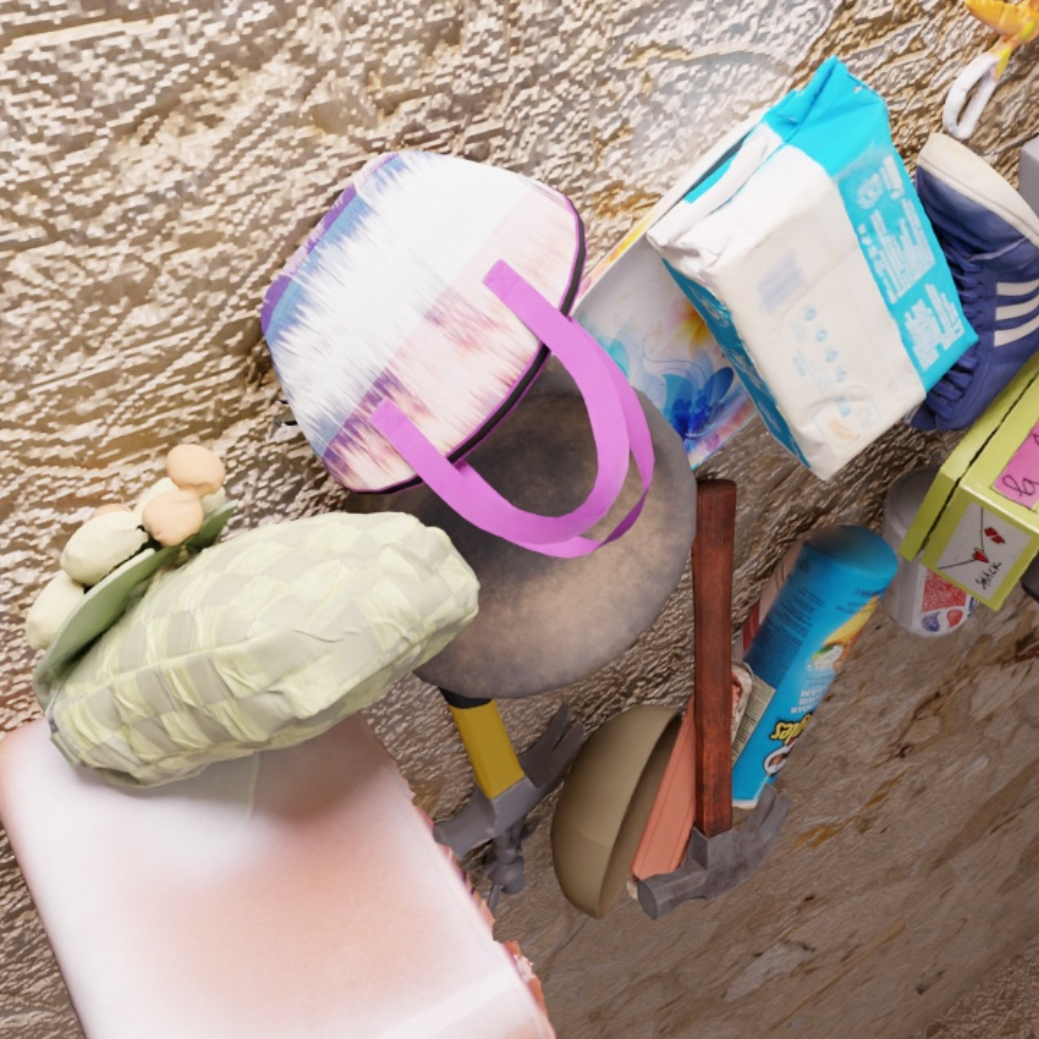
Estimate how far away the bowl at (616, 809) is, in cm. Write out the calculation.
Opposite edges: (647, 703), (575, 908)
Real span ≈ 15.0 cm
Apparent span = √((647 - 575)² + (908 - 703)²) = 217 px
Focal length ≈ 1320 px
Depth = focal length × real span / apparent span = 1320 × 15.0 / 217 = 91.2 cm
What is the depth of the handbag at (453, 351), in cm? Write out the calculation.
Opposite edges: (481, 162), (481, 531)
Real span ≈ 13.7 cm
Apparent span = 531 - 162 = 369 px
Depth = focal length × real span / apparent span = 1320 × 13.7 / 369 = 49.0 cm
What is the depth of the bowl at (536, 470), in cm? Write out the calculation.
Opposite edges: (417, 672), (694, 478)
Real span ≈ 15.6 cm
Apparent span = √((694 - 417)² + (672 - 478)²) = 338 px
Depth = focal length × real span / apparent span = 1320 × 15.6 / 338 = 60.9 cm
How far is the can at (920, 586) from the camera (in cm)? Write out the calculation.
Opposite edges: (898, 477), (943, 636)
Real span ≈ 12.4 cm
Apparent span = √((943 - 898)² + (636 - 477)²) = 165 px
Depth = focal length × real span / apparent span = 1320 × 12.4 / 165 = 99.2 cm
